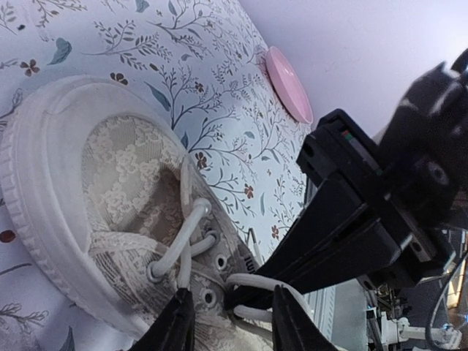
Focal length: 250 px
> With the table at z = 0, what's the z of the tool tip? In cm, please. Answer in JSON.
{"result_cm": 6.5}
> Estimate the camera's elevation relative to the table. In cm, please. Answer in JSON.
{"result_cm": 12.9}
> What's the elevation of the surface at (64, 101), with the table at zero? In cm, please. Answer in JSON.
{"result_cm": 5.2}
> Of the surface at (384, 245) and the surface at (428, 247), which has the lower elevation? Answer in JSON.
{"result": "surface at (384, 245)"}
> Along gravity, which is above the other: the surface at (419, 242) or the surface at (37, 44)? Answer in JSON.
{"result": "surface at (419, 242)"}
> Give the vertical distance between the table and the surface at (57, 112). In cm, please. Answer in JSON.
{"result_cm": 5.2}
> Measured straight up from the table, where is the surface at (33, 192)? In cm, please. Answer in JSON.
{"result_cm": 4.3}
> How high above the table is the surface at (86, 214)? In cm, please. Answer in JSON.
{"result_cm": 4.7}
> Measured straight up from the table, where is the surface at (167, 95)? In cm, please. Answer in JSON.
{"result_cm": 0.0}
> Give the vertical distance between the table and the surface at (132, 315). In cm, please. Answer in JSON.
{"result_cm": 4.4}
